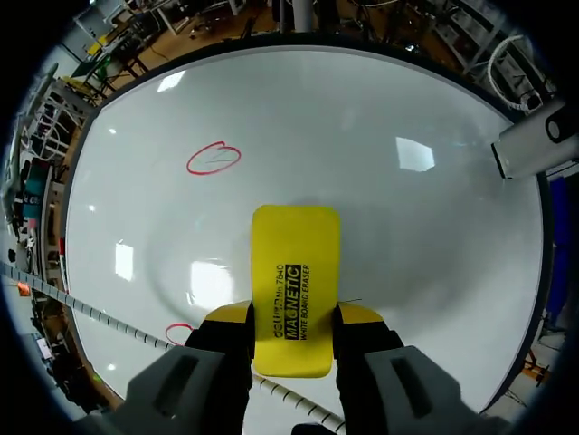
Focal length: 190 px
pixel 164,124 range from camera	0.153 m
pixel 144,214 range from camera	0.142 m
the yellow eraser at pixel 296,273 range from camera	0.092 m
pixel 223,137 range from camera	0.142 m
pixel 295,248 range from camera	0.094 m
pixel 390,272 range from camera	0.121 m
